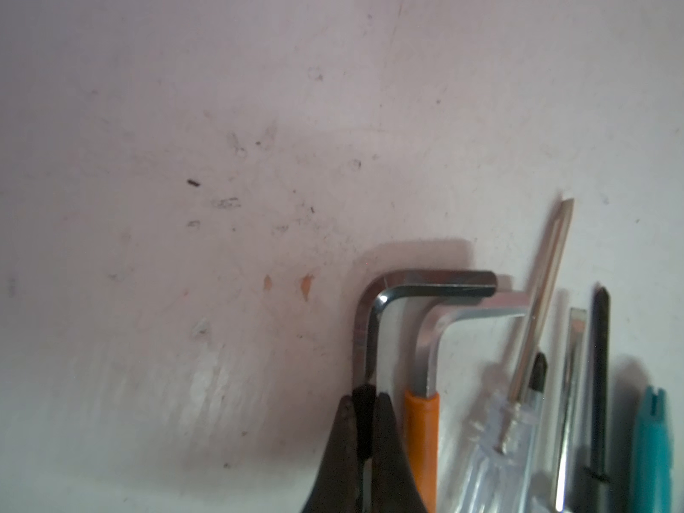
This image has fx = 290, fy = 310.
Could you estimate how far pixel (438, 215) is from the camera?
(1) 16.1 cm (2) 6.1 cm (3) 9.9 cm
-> 3
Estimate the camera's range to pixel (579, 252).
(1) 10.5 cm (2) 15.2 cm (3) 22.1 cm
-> 1
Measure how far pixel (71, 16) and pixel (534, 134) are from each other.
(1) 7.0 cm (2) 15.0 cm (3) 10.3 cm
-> 2
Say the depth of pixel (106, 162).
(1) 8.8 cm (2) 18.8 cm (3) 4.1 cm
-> 1
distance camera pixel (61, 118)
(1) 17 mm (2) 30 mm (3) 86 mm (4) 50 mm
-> 3
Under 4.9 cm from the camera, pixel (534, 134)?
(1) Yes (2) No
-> 2
